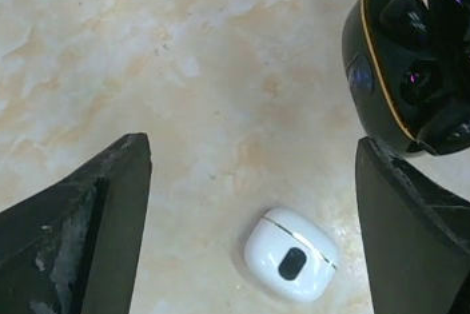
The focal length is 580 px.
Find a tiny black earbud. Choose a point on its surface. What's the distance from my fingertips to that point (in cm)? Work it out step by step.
Where the fingertips would meet: pixel (248, 153), depth ≈ 14.9 cm
Tiny black earbud: pixel (402, 18), depth ≈ 17.2 cm
Ahead = object depth - fingertip depth = 17.2 - 14.9 = 2.3 cm
Right of the fingertips ≈ 4.6 cm
Down from the fingertips ≈ -3.7 cm
Distance = √(ahead² + right² + down²) = √(2.3² + 4.6² + (-3.7)²) = 6.3 cm
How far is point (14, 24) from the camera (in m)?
0.359
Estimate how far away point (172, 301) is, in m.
0.333
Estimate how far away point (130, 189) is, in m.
0.124
